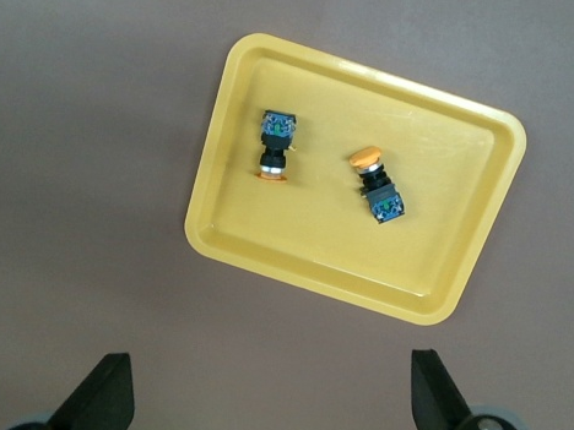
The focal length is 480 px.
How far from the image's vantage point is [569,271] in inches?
21.54

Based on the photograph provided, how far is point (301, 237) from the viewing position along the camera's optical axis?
0.578 meters

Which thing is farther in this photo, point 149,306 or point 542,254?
point 149,306

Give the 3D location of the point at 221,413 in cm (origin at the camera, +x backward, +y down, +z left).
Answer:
(-66.2, 26.9, 8.8)

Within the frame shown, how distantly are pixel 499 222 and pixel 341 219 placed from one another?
18.3cm

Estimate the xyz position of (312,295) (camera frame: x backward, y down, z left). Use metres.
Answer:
(-0.597, 0.100, -0.032)

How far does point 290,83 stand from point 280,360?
0.352 meters

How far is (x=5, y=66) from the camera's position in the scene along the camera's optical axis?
0.561m

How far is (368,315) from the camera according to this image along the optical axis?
1.953 feet

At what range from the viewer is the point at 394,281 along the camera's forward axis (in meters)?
0.581

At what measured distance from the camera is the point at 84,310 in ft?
2.109

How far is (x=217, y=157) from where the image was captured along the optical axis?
0.538 m

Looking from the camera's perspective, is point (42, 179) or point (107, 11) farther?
point (42, 179)

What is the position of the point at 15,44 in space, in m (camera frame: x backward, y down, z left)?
(-0.551, -0.200, 0.318)

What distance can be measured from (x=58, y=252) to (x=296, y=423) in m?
0.385

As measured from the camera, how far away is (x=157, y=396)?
66.6 cm

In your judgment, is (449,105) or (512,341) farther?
(512,341)

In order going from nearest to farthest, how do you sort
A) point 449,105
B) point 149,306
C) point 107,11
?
point 449,105 < point 107,11 < point 149,306

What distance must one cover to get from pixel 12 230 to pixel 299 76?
41.9cm

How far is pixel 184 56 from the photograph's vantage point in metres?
0.532

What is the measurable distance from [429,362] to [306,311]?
475 mm

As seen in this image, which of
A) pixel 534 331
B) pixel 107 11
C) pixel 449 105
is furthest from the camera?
pixel 534 331

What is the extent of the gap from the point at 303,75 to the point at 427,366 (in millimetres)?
436
